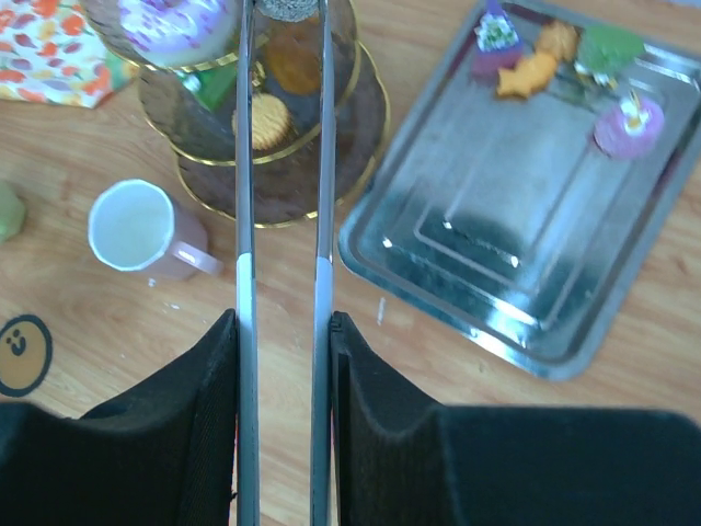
The cherry cupcake at (630, 123) is it farther from camera than the spot at pixel (402, 387)?
[A] No [B] Yes
[B] Yes
Tell me the distance between the spot at pixel (298, 476) and the spot at pixel (451, 365).
[A] 7.2 inches [B] 61.4 inches [C] 14.7 inches [D] 30.0 inches
[A] 7.2 inches
Measure the cherry cupcake at (630, 123) to the spot at pixel (219, 95), straight line.
[A] 14.9 inches [B] 6.9 inches
[A] 14.9 inches
the spot at pixel (219, 95) vs the spot at pixel (451, 365), which is further away
[A] the spot at pixel (451, 365) [B] the spot at pixel (219, 95)
[A] the spot at pixel (451, 365)
Depth estimate for the spot at pixel (671, 123), please.
[A] 37.2 inches [B] 9.7 inches [C] 19.0 inches
[C] 19.0 inches
Quick one: depth of the spot at pixel (668, 137)?
[A] 18.9 inches [B] 27.3 inches
[A] 18.9 inches
